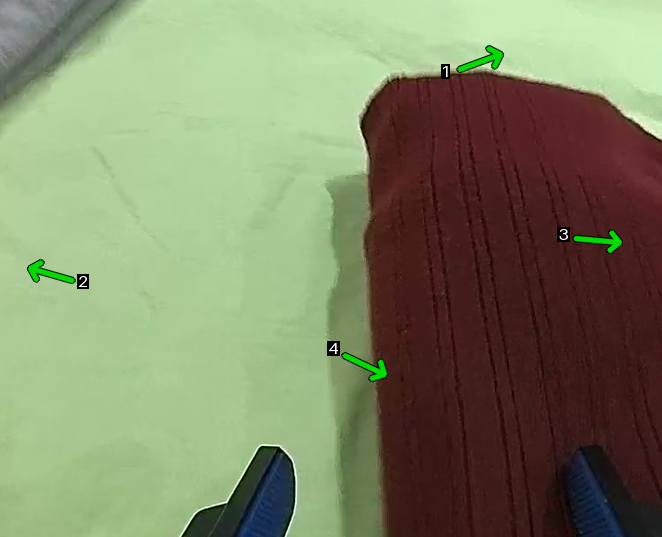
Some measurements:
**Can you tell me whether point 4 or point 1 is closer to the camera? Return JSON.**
{"result": "point 4"}

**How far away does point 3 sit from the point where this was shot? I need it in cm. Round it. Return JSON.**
{"result_cm": 14}

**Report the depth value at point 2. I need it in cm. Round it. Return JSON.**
{"result_cm": 22}

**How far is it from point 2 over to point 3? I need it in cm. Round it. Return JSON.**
{"result_cm": 23}

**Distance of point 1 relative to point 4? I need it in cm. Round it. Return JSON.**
{"result_cm": 26}

